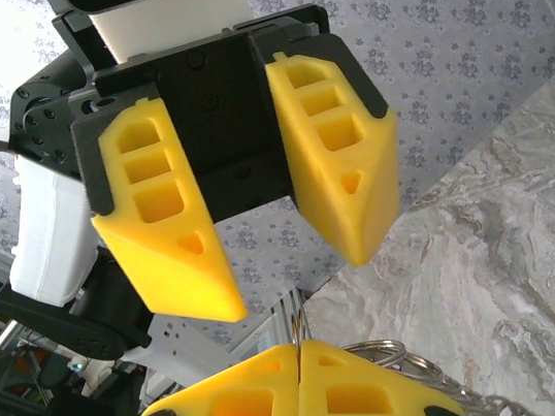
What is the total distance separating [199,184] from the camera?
0.512ft

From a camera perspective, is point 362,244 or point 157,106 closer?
point 362,244

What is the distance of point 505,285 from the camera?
0.511 m

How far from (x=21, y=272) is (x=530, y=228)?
1.945ft

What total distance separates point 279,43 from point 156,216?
0.066m

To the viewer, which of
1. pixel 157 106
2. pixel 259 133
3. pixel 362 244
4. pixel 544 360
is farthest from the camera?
pixel 544 360

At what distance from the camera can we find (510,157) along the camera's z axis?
0.634 metres

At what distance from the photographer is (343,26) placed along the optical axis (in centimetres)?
65.3

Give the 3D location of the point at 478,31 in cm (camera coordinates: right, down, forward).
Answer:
(34.9, -30.7, 68.3)

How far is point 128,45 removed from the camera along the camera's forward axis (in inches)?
5.28

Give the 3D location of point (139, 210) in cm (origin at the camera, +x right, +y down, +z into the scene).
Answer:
(-3.4, 0.0, 10.0)

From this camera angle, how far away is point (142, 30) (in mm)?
132

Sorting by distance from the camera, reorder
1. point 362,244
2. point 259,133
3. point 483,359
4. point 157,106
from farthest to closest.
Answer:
point 483,359 > point 259,133 > point 157,106 > point 362,244

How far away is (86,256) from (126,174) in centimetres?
27.6

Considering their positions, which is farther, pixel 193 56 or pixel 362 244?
pixel 193 56

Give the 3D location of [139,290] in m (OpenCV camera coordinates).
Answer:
(-0.035, 0.021, 0.105)

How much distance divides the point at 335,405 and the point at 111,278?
387 mm

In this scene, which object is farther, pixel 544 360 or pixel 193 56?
pixel 544 360

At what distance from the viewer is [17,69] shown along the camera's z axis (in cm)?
62.5

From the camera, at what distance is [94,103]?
12.9 cm

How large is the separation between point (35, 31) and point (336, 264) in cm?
67.4

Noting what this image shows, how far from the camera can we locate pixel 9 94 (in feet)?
2.098

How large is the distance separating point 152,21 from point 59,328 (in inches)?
13.67
